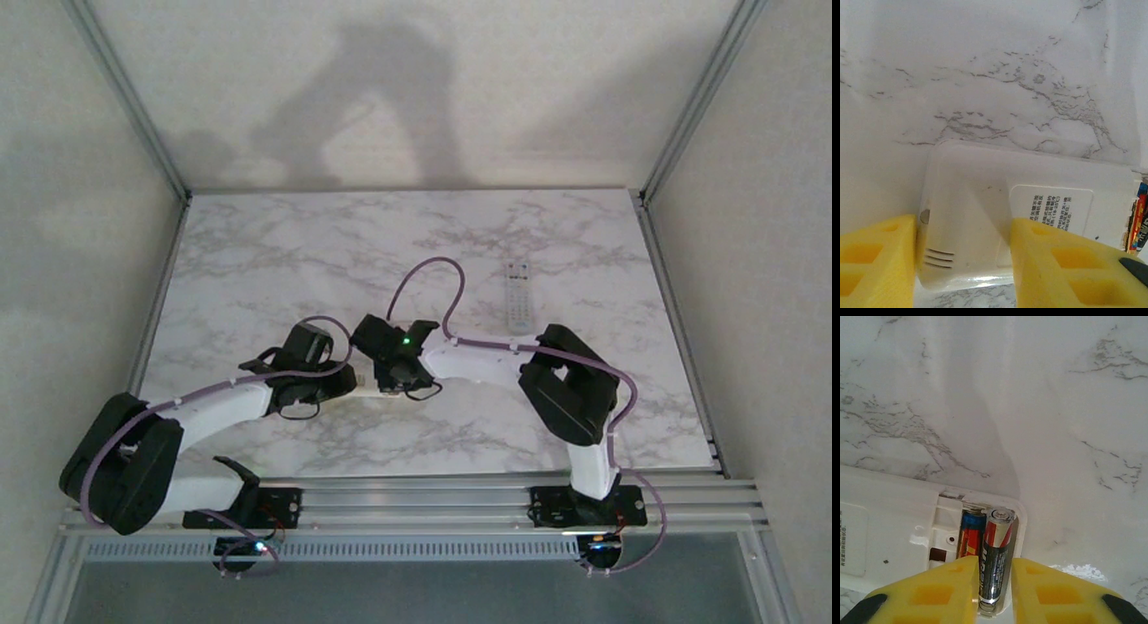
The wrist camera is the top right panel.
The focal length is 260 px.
Query: up or down in the cam view to aim at the white remote control at <970, 190>
a: down
b: up
Result: b
